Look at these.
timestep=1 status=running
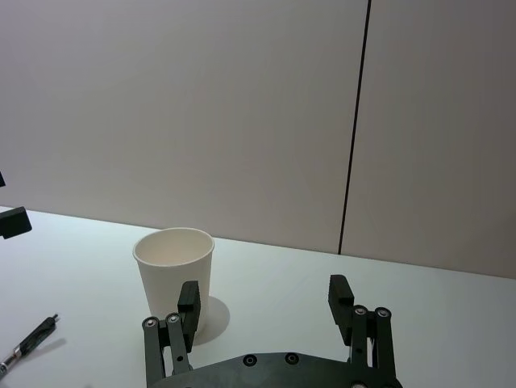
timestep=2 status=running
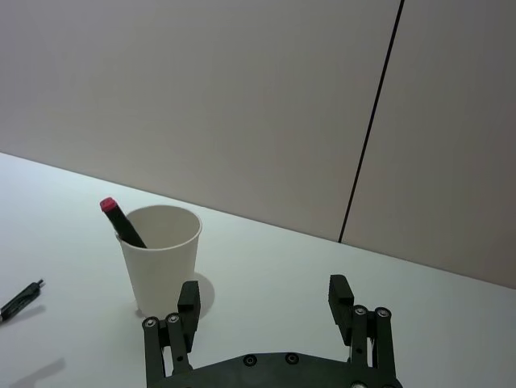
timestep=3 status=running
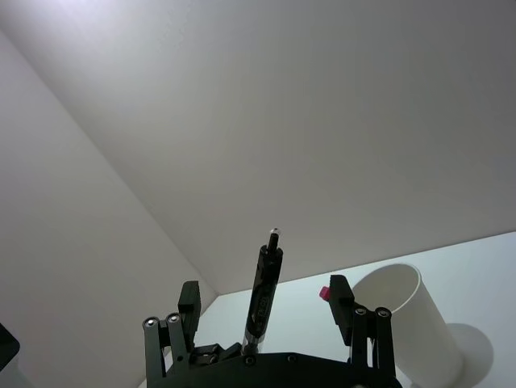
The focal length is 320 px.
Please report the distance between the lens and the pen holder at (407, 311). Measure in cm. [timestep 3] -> 30.0 cm
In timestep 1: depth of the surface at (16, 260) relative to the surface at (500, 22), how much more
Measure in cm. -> 13.4 cm
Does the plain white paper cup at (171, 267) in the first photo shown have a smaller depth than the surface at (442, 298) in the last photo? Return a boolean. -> true
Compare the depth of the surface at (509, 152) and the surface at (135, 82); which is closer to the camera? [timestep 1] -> the surface at (509, 152)
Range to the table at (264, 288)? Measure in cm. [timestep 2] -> 43.6 cm
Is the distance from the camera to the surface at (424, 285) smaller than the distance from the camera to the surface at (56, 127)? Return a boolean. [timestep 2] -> true
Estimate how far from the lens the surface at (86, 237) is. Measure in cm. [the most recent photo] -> 80.9 cm
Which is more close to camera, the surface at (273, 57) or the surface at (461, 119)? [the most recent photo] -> the surface at (461, 119)
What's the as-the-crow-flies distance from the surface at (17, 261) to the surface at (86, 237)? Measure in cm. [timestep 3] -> 15.2 cm
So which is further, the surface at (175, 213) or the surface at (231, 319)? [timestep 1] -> the surface at (175, 213)
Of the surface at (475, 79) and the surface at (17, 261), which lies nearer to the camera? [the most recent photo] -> the surface at (475, 79)
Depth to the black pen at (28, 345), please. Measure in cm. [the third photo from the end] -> 35.8 cm
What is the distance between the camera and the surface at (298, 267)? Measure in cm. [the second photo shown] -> 47.8 cm
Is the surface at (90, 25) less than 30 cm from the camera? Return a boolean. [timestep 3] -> false
